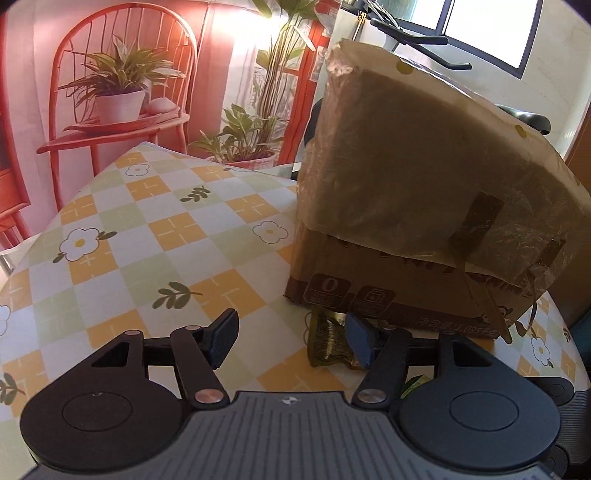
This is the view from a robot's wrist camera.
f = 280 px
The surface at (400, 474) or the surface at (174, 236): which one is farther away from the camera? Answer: the surface at (174, 236)
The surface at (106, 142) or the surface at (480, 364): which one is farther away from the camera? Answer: the surface at (106, 142)
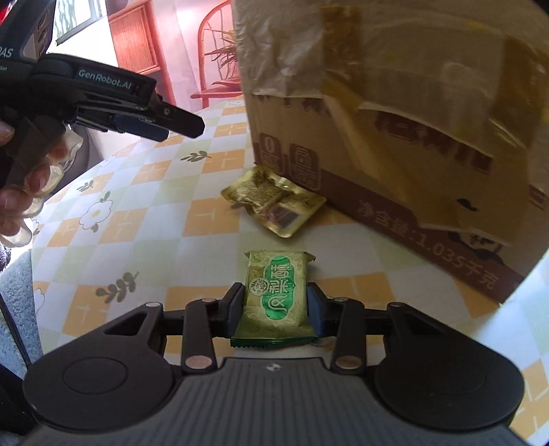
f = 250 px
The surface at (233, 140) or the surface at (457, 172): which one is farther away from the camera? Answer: the surface at (233, 140)
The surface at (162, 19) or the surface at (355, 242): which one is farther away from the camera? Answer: the surface at (162, 19)
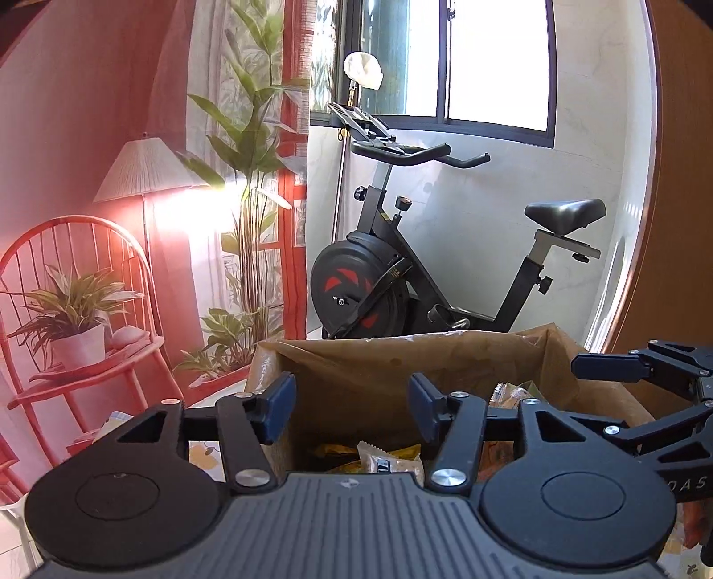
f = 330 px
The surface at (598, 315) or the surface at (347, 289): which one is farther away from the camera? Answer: the surface at (347, 289)
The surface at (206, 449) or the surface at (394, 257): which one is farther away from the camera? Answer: the surface at (394, 257)
